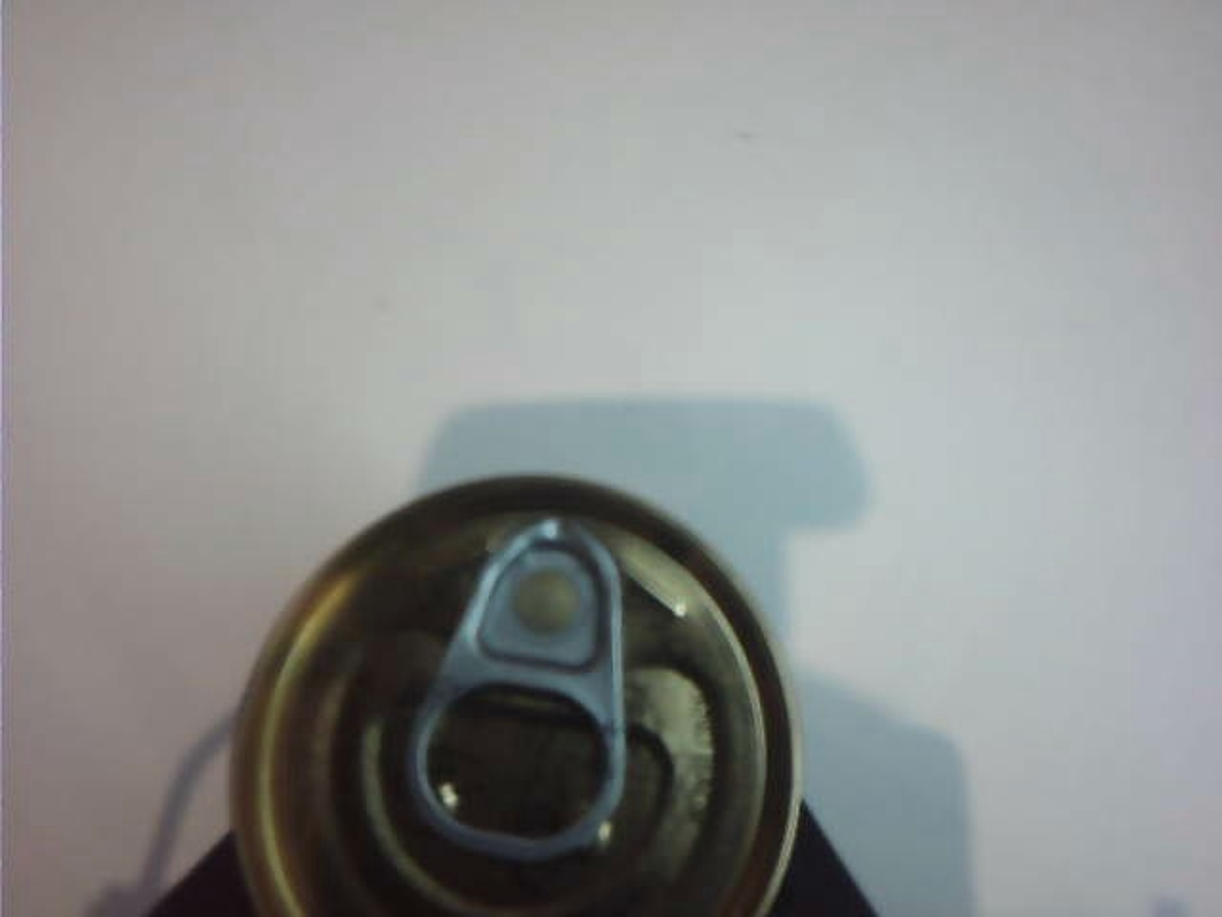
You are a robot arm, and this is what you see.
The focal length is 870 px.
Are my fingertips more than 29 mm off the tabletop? Yes
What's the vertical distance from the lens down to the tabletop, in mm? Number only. 161
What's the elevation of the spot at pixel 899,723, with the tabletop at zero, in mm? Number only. 0
